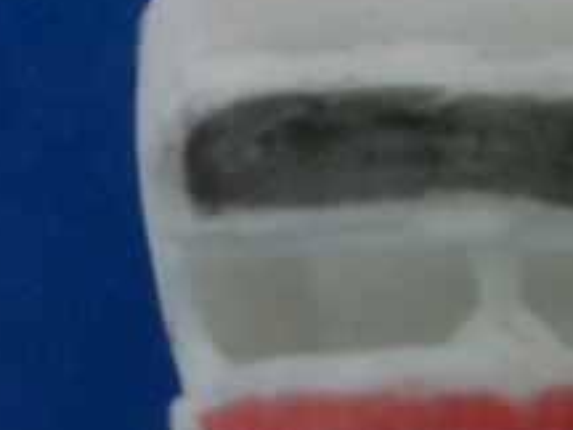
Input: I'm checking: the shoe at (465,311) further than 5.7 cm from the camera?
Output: yes
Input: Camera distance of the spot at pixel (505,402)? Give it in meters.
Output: 0.088 m
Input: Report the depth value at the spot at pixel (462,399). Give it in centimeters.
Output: 8.8 cm
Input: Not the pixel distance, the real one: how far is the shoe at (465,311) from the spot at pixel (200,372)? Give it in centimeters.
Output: 2.2 cm
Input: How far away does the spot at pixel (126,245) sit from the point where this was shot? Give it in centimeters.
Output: 14.0 cm
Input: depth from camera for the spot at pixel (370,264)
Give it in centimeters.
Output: 9.2 cm
